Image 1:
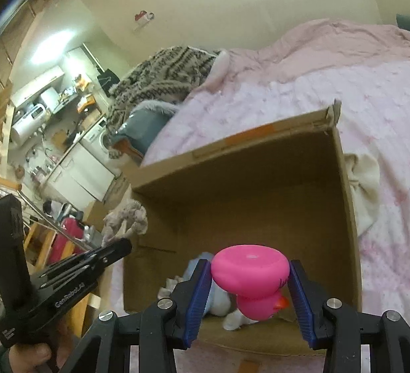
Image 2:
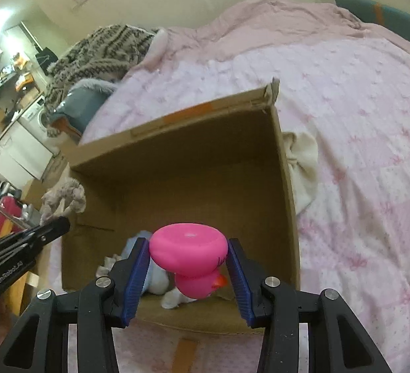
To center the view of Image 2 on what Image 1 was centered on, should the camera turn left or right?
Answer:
left
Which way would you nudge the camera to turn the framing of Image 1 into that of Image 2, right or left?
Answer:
right
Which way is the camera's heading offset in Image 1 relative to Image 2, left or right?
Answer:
left
